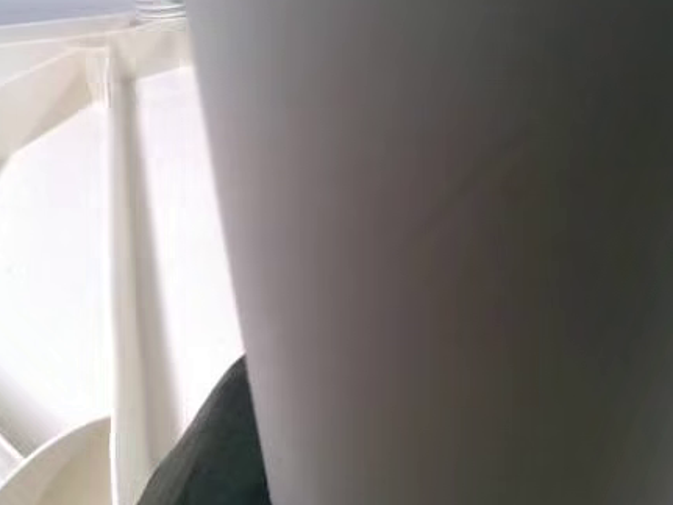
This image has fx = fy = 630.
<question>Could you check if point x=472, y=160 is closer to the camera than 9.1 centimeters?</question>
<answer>Yes.</answer>
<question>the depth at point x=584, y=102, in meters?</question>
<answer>0.047 meters.</answer>
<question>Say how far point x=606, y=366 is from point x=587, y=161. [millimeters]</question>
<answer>18 millimeters.</answer>
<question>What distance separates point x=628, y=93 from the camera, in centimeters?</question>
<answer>4.6 centimeters.</answer>
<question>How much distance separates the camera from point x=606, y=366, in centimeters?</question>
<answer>5.3 centimeters.</answer>
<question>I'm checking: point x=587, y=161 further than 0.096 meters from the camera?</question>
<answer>No.</answer>
